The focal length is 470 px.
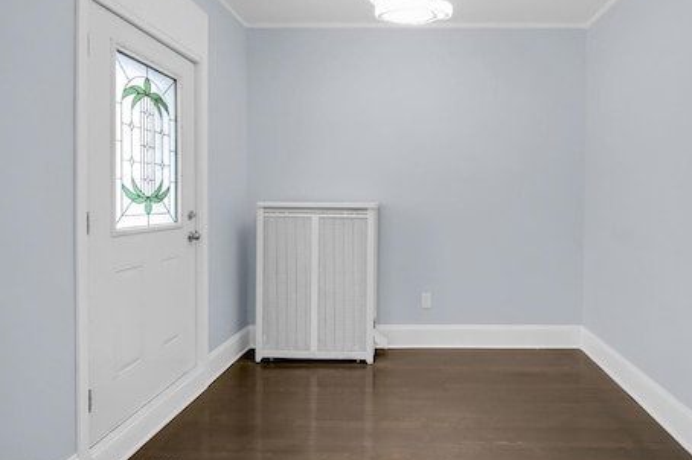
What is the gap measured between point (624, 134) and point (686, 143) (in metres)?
0.72

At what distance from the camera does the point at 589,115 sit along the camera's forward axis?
3370 mm

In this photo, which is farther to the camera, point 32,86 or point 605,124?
point 605,124

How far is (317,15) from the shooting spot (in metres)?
3.48

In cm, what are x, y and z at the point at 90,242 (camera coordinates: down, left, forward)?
(5, 103, 207)

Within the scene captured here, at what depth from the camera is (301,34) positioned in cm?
369

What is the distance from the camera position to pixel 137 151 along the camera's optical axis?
243cm

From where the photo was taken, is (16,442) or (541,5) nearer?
(16,442)

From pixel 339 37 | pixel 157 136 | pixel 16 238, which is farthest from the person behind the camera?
pixel 339 37

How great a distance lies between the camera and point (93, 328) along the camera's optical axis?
212cm

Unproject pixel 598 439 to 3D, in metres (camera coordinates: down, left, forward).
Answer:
(1.04, -1.26, 2.25)

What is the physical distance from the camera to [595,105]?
10.7 feet

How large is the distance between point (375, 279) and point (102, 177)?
80.6 inches

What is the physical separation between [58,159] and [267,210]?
1685 mm

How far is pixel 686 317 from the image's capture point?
2151 mm

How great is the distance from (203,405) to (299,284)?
99 cm

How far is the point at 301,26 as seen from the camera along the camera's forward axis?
368cm

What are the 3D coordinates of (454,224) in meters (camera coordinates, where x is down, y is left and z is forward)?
(-0.05, -0.88, 3.64)

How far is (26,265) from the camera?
1759 millimetres

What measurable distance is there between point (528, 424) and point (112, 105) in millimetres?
2564

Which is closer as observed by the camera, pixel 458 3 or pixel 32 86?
pixel 32 86

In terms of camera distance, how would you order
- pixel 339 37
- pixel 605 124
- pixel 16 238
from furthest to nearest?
pixel 339 37, pixel 605 124, pixel 16 238

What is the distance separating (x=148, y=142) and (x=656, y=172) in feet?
9.03
